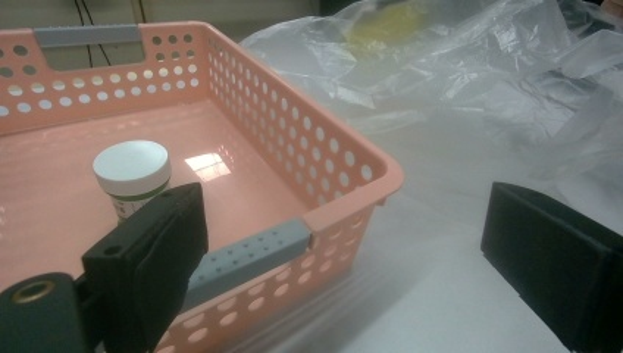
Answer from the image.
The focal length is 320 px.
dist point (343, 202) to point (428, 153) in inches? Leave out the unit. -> 8.6
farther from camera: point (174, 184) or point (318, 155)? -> point (174, 184)
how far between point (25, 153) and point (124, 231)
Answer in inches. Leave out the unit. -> 11.4
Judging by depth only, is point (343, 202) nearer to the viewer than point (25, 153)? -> Yes.
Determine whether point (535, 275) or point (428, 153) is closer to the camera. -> point (535, 275)
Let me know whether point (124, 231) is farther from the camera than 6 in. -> No.
